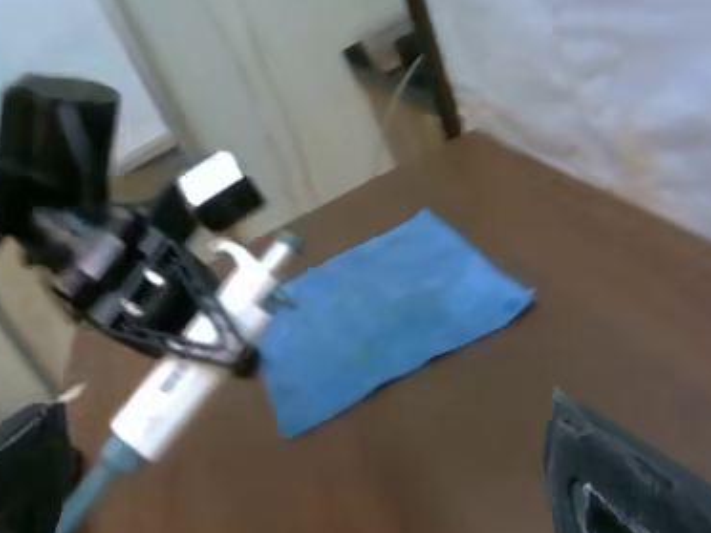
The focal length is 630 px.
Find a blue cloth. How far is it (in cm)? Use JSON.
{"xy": [408, 297], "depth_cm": 77.3}
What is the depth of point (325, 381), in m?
0.705
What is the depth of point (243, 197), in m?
0.397
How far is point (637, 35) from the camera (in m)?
0.622
